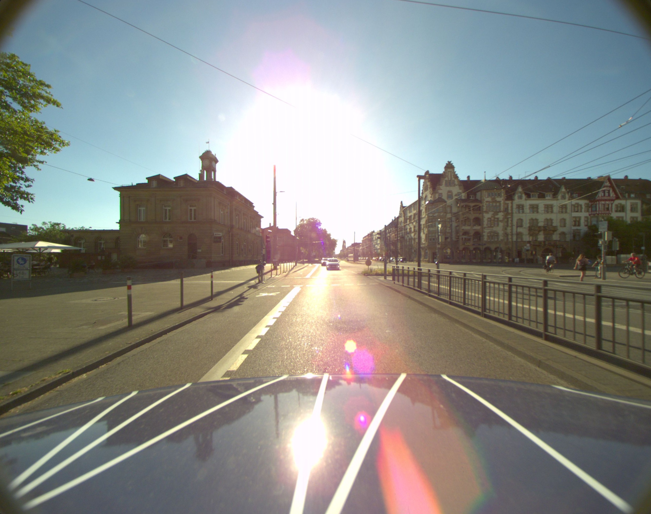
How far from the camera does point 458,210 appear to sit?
56965 mm

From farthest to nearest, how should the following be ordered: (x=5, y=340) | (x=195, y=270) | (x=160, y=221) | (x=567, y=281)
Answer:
(x=160, y=221) > (x=195, y=270) > (x=567, y=281) > (x=5, y=340)

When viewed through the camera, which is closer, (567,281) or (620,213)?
(567,281)

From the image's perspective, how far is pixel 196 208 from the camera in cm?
3396

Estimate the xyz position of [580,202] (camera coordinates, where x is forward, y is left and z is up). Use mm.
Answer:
(56823, -62967, 14224)

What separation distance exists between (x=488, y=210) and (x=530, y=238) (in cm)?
1354

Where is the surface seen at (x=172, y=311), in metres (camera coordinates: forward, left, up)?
(7.19, 4.86, -1.63)

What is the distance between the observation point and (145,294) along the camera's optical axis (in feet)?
34.5

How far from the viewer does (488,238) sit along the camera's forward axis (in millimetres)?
54988

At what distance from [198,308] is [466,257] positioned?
207 ft

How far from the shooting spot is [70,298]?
369 inches

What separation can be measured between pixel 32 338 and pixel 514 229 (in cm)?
7467

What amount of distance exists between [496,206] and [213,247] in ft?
204

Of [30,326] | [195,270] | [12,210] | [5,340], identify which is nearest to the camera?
[5,340]

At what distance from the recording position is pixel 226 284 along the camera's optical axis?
47.5 ft

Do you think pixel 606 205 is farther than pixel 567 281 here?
Yes

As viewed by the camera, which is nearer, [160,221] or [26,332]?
[26,332]

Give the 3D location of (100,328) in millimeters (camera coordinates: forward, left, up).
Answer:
(5316, 5260, -1606)

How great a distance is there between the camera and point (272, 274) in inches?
863

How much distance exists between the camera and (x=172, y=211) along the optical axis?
96.5ft

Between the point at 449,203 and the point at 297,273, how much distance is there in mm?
50002

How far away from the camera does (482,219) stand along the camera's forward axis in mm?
55112

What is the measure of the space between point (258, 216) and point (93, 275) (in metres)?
29.9
